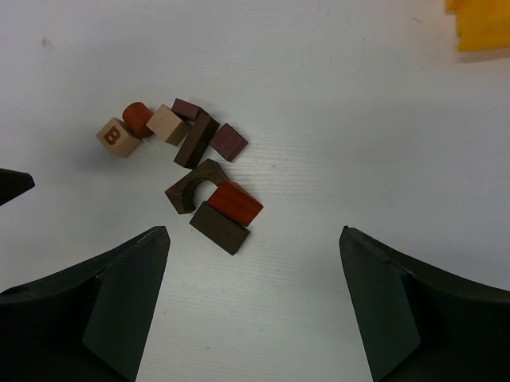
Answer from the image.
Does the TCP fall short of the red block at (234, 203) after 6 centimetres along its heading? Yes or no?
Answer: yes
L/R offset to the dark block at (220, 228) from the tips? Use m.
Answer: 0.034 metres to the left
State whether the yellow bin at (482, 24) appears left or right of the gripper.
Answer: right
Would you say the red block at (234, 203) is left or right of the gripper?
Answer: left
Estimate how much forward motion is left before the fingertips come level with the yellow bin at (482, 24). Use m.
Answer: 0.198 metres
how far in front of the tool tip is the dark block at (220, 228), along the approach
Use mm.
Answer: 103 millimetres
